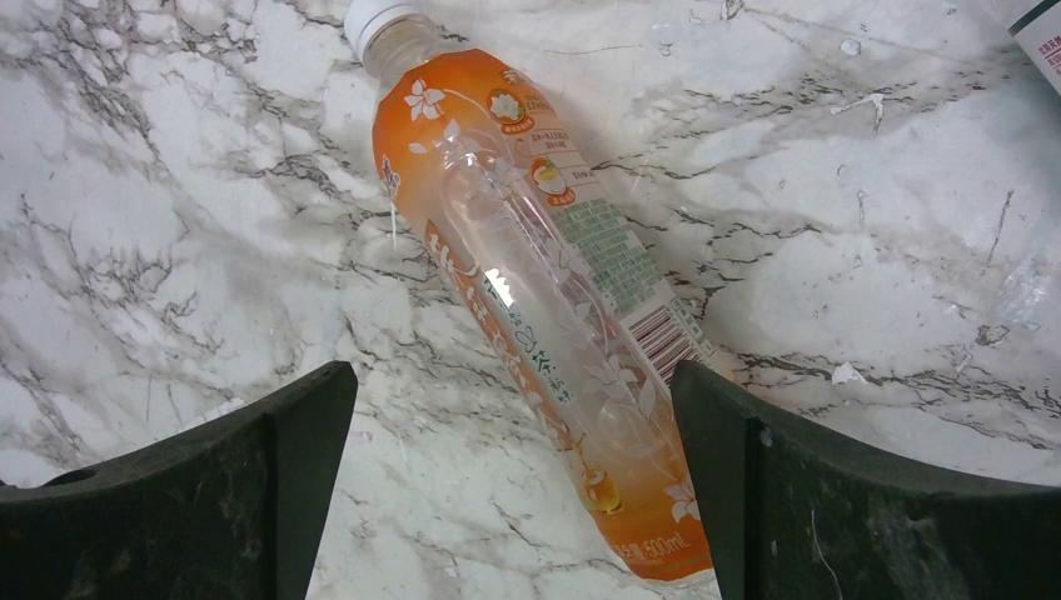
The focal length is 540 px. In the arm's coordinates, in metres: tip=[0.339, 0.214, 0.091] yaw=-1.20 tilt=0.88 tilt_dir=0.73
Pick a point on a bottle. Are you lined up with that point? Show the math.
Bottle: at (498, 194)
Where the gripper would land, going straight down: (525, 363)
Error right in the image ≈ -0.009 m
Error up in the image ≈ 0.049 m
Image right, in the arm's axes = (cos(yaw), sin(yaw)) = (cos(-1.20), sin(-1.20)) = (0.362, -0.932)
Image up, in the arm's axes = (-sin(yaw), cos(yaw)) = (0.932, 0.362)
Move = error right * image right + error up * image up = -0.009 * (0.362, -0.932) + 0.049 * (0.932, 0.362) = (0.042, 0.026) m
Target = tip + move = (0.339, 0.214) + (0.042, 0.026) = (0.381, 0.240) m
Distance to move = sqrt(0.042^2 + 0.026^2) = 0.049 m
Lined up (within 0.02 m)? 0.049 >= 0.02, so no
